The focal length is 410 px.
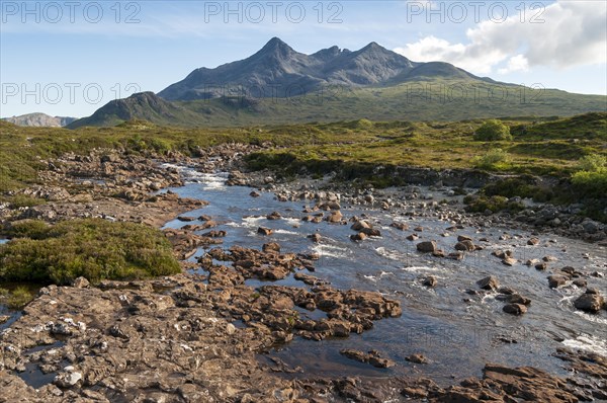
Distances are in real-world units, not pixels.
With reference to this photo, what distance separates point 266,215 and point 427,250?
739 inches

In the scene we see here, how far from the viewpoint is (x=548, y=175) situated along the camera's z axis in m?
51.4

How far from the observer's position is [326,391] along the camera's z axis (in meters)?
16.1

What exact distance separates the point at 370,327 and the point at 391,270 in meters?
8.94

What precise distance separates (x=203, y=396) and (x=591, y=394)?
15278 mm

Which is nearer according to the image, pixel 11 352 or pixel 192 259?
pixel 11 352

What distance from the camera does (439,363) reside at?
18594mm

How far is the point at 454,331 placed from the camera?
21.4 m

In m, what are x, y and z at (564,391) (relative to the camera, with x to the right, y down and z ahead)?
(10.46, 7.62, 16.44)

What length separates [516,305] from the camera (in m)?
23.6

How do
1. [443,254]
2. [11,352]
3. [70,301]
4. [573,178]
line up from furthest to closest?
[573,178] → [443,254] → [70,301] → [11,352]

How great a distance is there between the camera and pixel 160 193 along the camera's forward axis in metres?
54.1

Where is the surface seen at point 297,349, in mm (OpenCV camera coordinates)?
(-260, 6920, 19109)

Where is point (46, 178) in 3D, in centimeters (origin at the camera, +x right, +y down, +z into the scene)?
(-3570, -316, 5675)

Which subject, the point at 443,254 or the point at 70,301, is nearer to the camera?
the point at 70,301

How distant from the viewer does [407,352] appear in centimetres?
1936

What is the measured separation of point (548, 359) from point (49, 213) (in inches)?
1483

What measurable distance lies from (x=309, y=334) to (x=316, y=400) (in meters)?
4.97

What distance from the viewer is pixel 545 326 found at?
22125mm

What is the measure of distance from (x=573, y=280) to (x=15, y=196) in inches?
1943

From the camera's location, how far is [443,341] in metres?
20.4

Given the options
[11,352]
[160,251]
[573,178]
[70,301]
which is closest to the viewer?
[11,352]

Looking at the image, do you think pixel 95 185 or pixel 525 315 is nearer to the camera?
pixel 525 315
